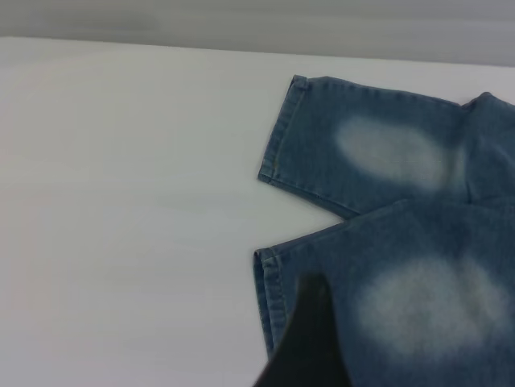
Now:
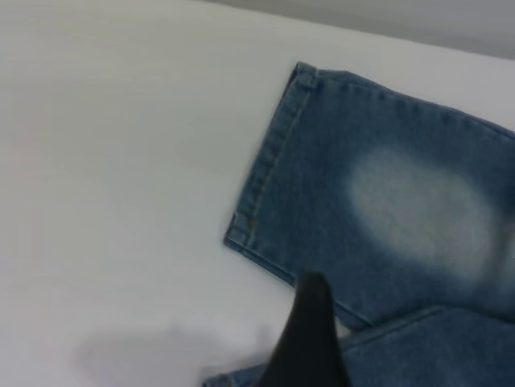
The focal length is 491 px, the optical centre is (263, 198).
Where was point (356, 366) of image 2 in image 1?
[354, 234]
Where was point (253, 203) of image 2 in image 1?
[275, 154]
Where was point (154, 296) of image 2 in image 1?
[215, 211]
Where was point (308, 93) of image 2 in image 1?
[303, 92]
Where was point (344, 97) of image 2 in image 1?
[327, 90]
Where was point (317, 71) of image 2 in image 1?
[307, 79]
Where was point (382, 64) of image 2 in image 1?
[351, 72]
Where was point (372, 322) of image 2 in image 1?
[361, 212]
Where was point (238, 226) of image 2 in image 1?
[266, 166]
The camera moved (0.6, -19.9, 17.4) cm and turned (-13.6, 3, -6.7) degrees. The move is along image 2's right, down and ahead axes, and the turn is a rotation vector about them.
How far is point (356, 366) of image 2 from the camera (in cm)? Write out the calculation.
In image 1: (354, 234)
Lens distortion: small
Without the rotation = (354, 234) rotated by (13.6, -3, 6.7) degrees = (330, 126)
Parallax in y = 126 - 366 = -240 px
Pixels from centre = 126 - 198 = -72 px
Depth = (focal length × move down - pixels from centre × move ahead) / parallax = (491 × (-19.9) - (-72) × 17.4) / (-240) = (-9770.9 - (-1252.8)) / (-240) = -8518.1 / (-240) = 35.5 cm
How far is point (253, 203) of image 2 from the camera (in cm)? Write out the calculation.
In image 1: (275, 154)
Lens distortion: small
Without the rotation = (275, 154) rotated by (13.6, -3, 6.7) degrees = (262, 32)
Parallax in y = 32 - 203 = -171 px
Pixels from centre = 32 - 198 = -166 px
Depth = (focal length × move down - pixels from centre × move ahead) / parallax = (491 × (-19.9) - (-166) × 17.4) / (-171) = (-9770.9 - (-2888.4)) / (-171) = -6882.5 / (-171) = 40.2 cm
